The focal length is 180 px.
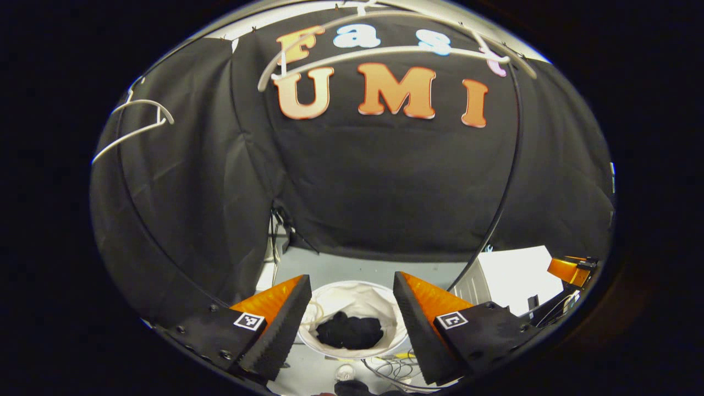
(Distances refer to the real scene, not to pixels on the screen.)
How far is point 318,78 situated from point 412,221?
1.06 metres

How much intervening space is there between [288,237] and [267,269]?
33.1 centimetres

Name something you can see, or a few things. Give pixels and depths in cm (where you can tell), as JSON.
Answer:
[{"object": "bare white hanger", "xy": [385, 52]}, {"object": "dark garment", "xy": [350, 333]}, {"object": "white round laundry hamper", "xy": [356, 297], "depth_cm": 62.9}]

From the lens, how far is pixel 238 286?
812 mm

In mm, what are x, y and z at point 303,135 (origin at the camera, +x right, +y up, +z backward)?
(-260, 402, -847)

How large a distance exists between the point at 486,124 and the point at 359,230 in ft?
3.56

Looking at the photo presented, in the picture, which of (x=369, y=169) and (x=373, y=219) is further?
(x=373, y=219)

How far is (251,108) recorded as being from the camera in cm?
76.2

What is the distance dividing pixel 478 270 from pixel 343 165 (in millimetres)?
859

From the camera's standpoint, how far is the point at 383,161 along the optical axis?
87.3cm

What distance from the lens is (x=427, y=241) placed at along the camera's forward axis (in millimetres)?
1124

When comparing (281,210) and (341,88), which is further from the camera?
(281,210)

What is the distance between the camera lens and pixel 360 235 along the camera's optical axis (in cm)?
117.2

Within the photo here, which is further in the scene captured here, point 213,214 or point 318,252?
point 318,252

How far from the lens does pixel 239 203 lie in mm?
888

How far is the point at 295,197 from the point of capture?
1.11 metres

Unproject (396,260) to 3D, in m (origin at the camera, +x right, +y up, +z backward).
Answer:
(0.320, -0.484, -1.194)

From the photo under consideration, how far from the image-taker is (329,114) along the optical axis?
2.494ft
